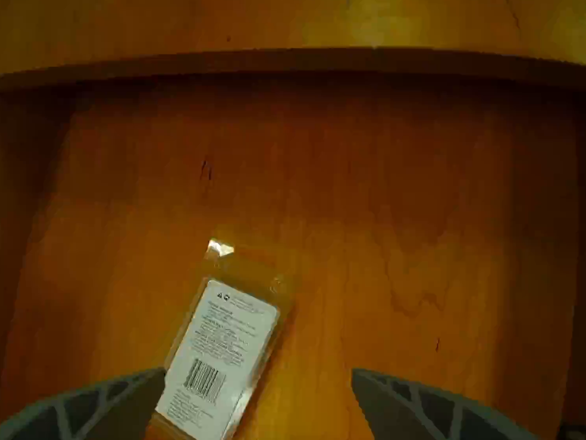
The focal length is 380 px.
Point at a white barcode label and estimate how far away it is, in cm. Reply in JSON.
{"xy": [207, 391], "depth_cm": 24.2}
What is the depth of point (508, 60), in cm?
14.8
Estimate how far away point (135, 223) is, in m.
0.30
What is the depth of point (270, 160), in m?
0.28
